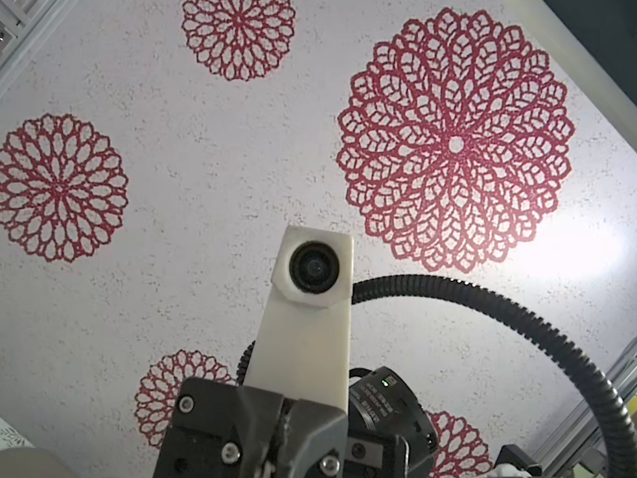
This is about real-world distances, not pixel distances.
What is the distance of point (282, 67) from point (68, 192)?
0.372 meters

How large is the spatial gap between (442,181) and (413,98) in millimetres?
130

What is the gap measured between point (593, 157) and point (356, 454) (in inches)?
29.59

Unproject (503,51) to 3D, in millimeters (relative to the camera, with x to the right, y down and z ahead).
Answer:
(277, -268, 746)

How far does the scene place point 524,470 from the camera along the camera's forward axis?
42.3cm

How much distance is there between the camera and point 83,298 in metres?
0.628

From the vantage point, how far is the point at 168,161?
64.9 cm

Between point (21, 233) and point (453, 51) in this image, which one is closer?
point (21, 233)

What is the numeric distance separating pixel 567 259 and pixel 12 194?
0.884 meters

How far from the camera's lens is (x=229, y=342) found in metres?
0.675

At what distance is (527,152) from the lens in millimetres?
760

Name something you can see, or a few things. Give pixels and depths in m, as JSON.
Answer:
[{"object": "black cylinder", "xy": [381, 415], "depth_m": 0.258}]

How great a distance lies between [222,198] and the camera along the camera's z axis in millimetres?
667

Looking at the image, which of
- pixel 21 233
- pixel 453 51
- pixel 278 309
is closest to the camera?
pixel 278 309

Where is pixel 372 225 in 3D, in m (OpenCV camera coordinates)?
(0.079, -0.018, 0.713)

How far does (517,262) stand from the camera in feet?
2.503

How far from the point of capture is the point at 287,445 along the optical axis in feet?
0.390

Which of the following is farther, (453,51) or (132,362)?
(453,51)
